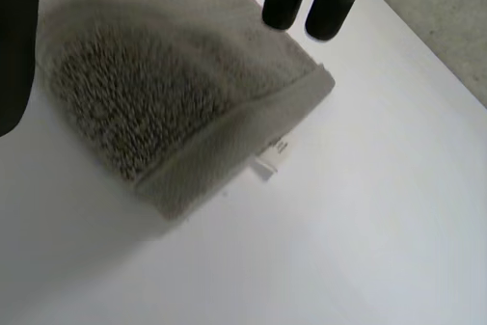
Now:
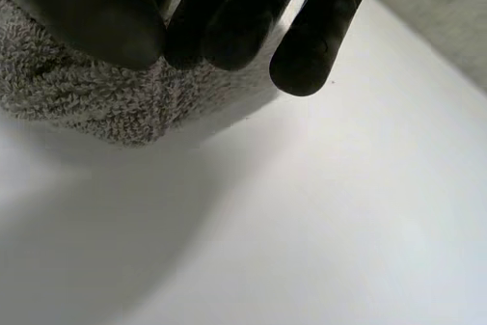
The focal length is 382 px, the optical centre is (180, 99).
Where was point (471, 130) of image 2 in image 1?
[380, 44]
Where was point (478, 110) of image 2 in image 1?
[392, 30]
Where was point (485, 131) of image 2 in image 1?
[394, 47]
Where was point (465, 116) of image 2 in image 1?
[378, 32]
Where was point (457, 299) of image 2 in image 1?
[338, 167]
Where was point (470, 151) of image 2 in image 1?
[375, 59]
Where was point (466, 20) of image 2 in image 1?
out of view
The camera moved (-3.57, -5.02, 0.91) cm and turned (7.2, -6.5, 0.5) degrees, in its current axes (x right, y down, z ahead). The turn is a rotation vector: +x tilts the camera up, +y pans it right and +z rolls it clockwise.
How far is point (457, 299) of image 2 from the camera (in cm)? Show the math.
Same point in image 1: (338, 167)
Lens distortion: small
Corrected for the turn = (338, 167) rotated by (-7.2, 6.5, -0.5) degrees = (399, 222)
Parallax in y = 222 − 299 = -77 px
Pixels from centre = 222 − 99 = 123 px
Depth = (focal length × move down − pixels from centre × move ahead) / parallax = (382 × (-5.02) − 123 × 0.91) / (-77) = (-1917.64 − 111.93) / (-77) = -2029.57 / (-77) = 26.4 cm
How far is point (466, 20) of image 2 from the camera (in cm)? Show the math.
Same point in image 1: out of view, so can't triangulate
Depth ≈ 56.8 cm
